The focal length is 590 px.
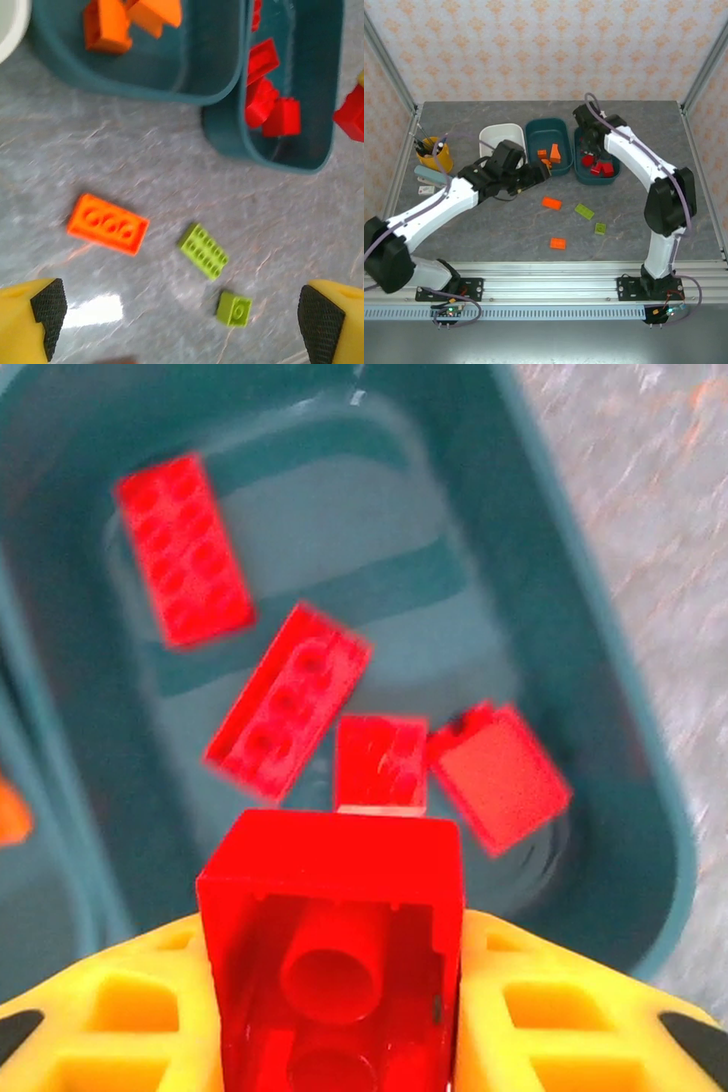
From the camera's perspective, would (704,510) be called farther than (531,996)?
Yes

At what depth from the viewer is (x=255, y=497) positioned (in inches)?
9.16

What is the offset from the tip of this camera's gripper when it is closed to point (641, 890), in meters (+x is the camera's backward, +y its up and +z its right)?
(-0.087, -0.015, 0.086)

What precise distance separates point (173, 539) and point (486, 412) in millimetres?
116

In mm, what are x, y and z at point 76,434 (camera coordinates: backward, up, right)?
(-194, 99, -97)

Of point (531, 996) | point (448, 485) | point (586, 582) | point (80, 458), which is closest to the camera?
point (531, 996)

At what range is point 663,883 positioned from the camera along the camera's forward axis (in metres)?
0.172

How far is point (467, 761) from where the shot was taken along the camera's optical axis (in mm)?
200

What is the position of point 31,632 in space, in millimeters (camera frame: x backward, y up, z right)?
(-171, 28, -98)

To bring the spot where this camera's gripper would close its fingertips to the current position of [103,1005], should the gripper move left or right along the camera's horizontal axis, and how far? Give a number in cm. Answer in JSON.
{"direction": "left", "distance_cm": 2.7}

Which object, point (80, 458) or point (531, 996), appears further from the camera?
point (80, 458)

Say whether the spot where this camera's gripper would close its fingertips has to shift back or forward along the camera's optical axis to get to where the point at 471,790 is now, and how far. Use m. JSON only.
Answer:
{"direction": "forward", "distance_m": 0.106}

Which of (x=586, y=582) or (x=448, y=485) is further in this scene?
(x=448, y=485)

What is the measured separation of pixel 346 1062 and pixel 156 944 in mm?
29

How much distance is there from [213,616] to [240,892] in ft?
0.527

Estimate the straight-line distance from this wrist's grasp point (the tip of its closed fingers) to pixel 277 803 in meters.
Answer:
0.120

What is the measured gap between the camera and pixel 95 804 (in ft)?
0.567

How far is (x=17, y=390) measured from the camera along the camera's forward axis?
17.2cm

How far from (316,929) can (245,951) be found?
1.1 cm

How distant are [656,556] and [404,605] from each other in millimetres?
103

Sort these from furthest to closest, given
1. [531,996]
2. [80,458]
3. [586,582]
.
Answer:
[80,458], [586,582], [531,996]

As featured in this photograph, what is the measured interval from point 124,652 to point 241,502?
0.246 ft

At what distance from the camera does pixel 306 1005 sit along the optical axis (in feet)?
0.242

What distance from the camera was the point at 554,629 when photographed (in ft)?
0.635

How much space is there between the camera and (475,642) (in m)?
0.231

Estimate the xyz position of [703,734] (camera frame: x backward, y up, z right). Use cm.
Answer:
(-23.6, -0.3, 13.4)

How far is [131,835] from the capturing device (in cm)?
18.8
